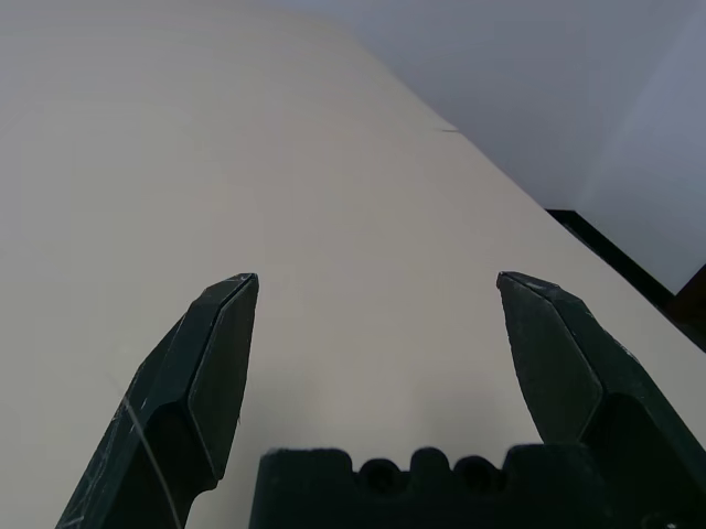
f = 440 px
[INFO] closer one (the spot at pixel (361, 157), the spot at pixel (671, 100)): The spot at pixel (361, 157)
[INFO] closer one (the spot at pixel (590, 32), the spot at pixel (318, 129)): The spot at pixel (318, 129)
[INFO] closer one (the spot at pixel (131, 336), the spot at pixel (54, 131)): The spot at pixel (131, 336)
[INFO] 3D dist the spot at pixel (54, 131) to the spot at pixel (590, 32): 56.4 in
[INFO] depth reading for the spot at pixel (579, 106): 55.9 in
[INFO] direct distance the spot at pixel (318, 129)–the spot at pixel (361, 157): 2.4 in
